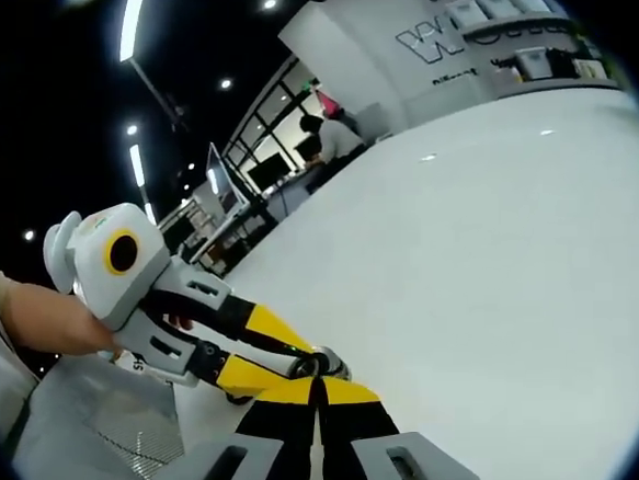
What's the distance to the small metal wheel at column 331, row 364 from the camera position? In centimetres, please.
Around 12.6 cm.
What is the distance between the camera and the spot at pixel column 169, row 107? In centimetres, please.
I'd say 43.4 cm.
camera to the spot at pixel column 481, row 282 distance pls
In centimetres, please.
It's 12.9 cm away.
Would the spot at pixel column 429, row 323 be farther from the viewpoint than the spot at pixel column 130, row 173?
no
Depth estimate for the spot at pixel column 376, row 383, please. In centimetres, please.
11.7 cm.
